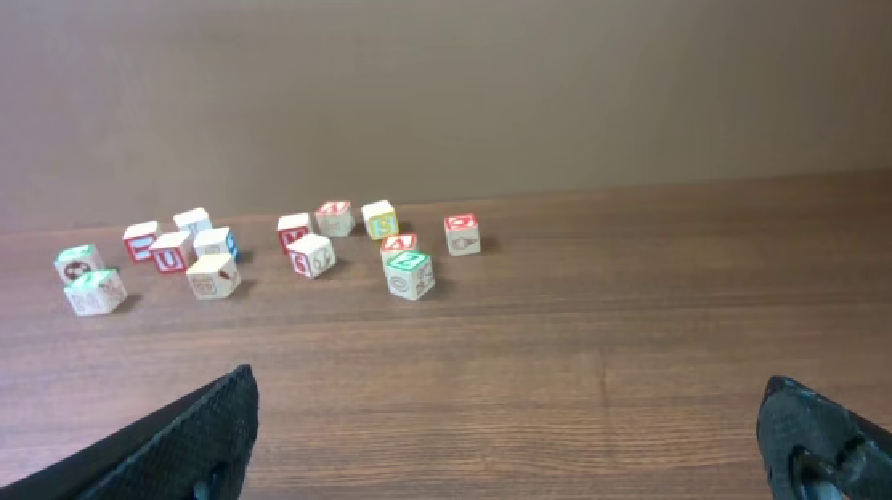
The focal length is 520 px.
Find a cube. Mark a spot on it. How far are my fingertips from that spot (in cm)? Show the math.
Where the fingertips would meet: pixel (507, 400), depth ~ 9.5 cm
Cube: pixel (212, 274), depth ~ 46.5 cm
Forward = object depth - fingertip depth = 46.5 - 9.5 = 37.0 cm
Right of the fingertips ~ -26.6 cm
Down from the fingertips ~ 2.4 cm
Distance = sqrt(forward**2 + right**2 + down**2) = sqrt(37.0**2 + (-26.6)**2 + 2.4**2) = 45.6 cm
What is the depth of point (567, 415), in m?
0.321
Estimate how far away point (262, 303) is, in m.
0.459
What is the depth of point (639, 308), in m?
0.413
